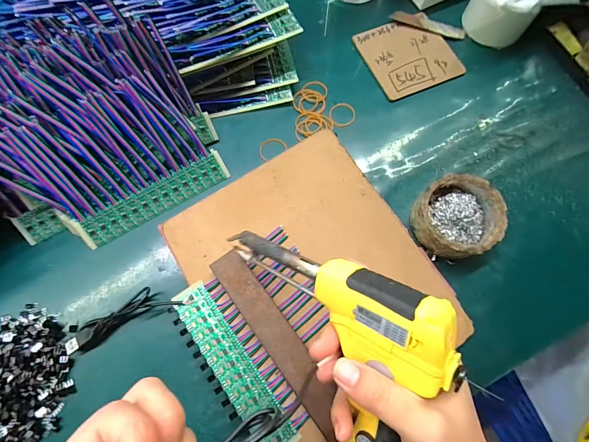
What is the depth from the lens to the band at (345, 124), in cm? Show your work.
Opposite edges: (328, 115), (355, 115)
Actual span across the line of sight ≈ 3.4 cm
Span in pixels = 355 - 328 = 27 px
Focal length ≈ 310 px
Depth = focal length × actual span / span in pixels = 310 × 3.4 / 27 = 39.0 cm
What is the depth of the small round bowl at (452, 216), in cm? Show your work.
Opposite edges: (408, 221), (508, 221)
Actual span across the line of sight ≈ 10.5 cm
Span in pixels = 508 - 408 = 100 px
Depth = focal length × actual span / span in pixels = 310 × 10.5 / 100 = 32.5 cm
